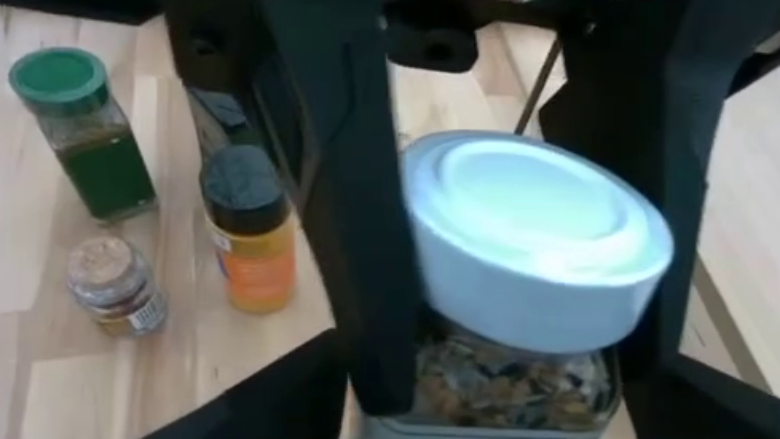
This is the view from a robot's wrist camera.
Width of the green jar at (x=59, y=74) please.
1) 0.09 m
2) 0.04 m
2

Determine the length of the green jar at (x=59, y=74).
1) 0.05 m
2) 0.11 m
2

Distance between the green jar at (x=59, y=74) and the orange jar at (x=251, y=222) please
1) 0.30 m
2) 0.21 m
3) 0.14 m
3

Could you estimate how far the green jar at (x=59, y=74) is from the camera?
1) 0.43 m
2) 0.28 m
2

